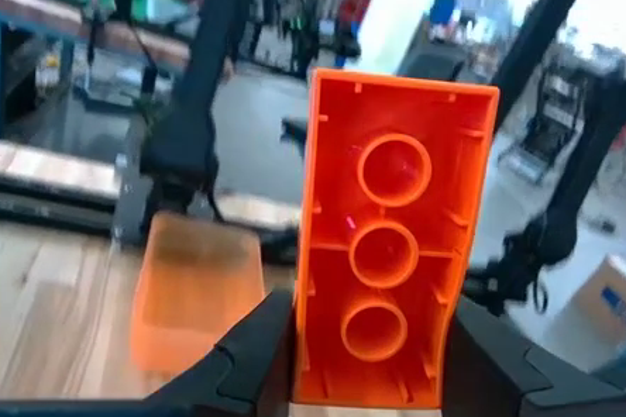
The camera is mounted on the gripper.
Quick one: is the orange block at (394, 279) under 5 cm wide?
Yes.
